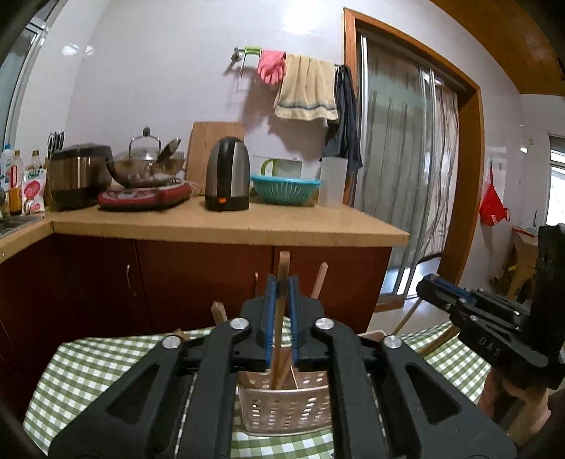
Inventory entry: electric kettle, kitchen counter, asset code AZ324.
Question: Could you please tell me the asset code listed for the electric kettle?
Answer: The asset code listed for the electric kettle is AZ324.

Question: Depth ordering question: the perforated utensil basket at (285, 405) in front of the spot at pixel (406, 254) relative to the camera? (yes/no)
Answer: Yes.

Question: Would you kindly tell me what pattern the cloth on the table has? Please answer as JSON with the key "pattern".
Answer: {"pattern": "checked"}

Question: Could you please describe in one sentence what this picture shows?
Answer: A black gripper is in front of a pale basket holding wooden utensils on a cloth-covered table, with a kitchen counter holding a kettle, pots and other items behind it.

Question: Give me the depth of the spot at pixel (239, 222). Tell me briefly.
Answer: The spot at pixel (239, 222) lies at roughly 55.1 cm from the camera.

